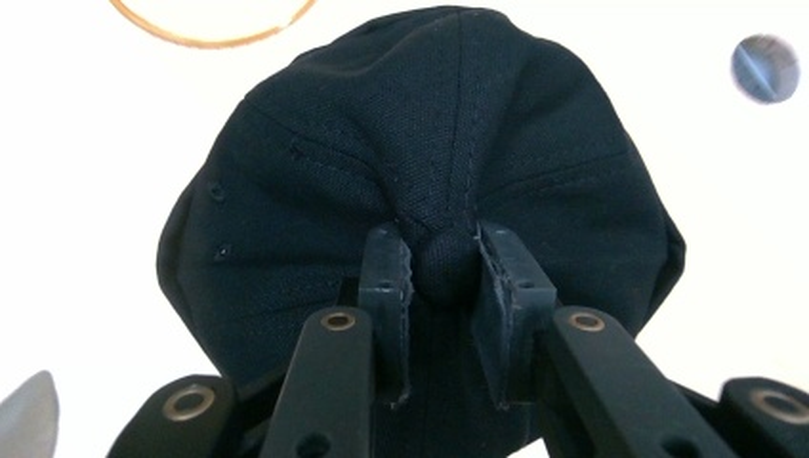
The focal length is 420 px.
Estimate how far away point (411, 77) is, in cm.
11.4
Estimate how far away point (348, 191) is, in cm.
11.6
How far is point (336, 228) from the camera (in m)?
0.123
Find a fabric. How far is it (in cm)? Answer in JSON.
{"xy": [430, 144], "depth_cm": 10.6}
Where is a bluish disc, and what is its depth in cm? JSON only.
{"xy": [764, 67], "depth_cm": 28.3}
